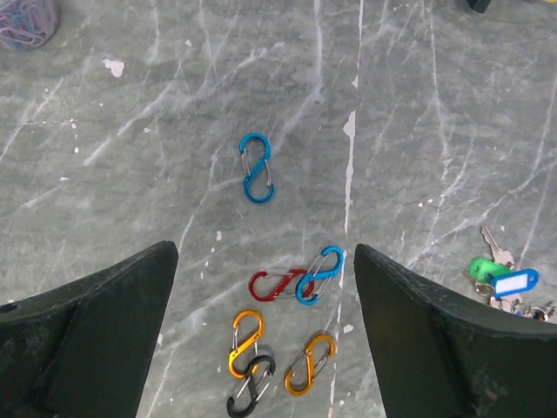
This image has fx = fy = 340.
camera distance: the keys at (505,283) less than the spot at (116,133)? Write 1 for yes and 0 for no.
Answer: 0
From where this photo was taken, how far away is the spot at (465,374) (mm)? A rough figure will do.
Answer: 70 millimeters.
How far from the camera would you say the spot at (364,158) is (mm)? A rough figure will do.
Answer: 279 millimeters.
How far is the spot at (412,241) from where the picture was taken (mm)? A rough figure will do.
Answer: 291 millimeters.
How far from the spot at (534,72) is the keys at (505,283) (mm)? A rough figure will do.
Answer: 205 millimeters.
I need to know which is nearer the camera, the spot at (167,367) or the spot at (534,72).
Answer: The spot at (167,367).
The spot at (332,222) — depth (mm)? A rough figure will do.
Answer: 272 millimeters.
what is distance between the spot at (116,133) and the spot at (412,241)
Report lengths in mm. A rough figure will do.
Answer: 247 millimeters.
